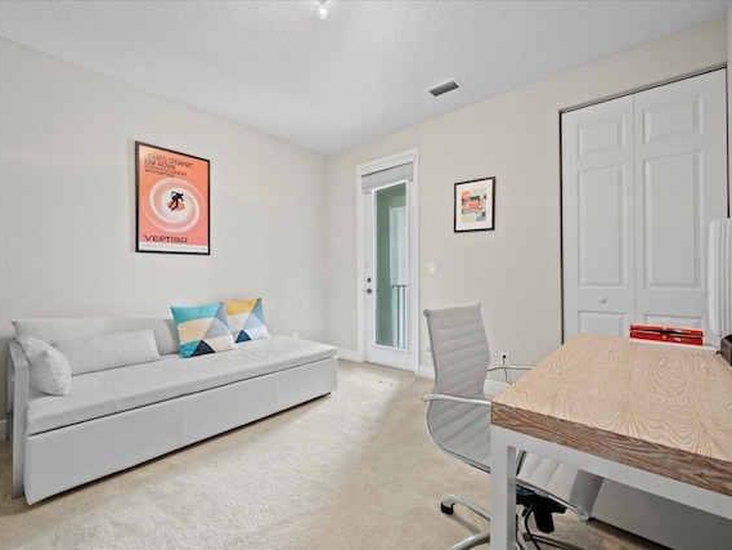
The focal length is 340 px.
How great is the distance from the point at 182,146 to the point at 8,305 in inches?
72.3

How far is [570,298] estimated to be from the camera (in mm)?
2860

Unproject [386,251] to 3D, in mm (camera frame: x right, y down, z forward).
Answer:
(245, -287, 4250)

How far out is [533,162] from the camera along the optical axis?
3.01 metres

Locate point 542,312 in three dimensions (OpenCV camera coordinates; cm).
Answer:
(148, 32, 296)

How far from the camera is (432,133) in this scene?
11.9 ft

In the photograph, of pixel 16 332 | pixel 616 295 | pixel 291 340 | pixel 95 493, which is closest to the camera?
pixel 95 493

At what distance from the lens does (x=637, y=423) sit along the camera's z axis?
74 centimetres

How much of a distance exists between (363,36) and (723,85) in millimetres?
2370

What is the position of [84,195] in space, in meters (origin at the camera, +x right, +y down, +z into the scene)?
(-2.22, -0.63, 2.58)

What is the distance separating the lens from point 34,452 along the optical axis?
1560mm

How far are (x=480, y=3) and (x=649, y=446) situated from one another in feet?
7.93

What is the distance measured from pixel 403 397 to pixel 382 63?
9.12ft

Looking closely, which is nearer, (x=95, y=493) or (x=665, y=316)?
(x=95, y=493)

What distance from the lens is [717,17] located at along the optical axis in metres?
2.27

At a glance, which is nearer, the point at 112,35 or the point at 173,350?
the point at 112,35

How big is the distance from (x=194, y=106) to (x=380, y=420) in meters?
3.30

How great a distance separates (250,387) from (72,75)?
274cm

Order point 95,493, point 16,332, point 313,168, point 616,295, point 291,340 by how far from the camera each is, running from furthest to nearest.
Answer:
point 313,168, point 291,340, point 616,295, point 16,332, point 95,493

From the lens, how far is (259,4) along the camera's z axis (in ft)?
6.65

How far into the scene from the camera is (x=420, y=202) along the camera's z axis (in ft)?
12.3

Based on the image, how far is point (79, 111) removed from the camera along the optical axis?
255 cm

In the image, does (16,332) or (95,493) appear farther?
(16,332)
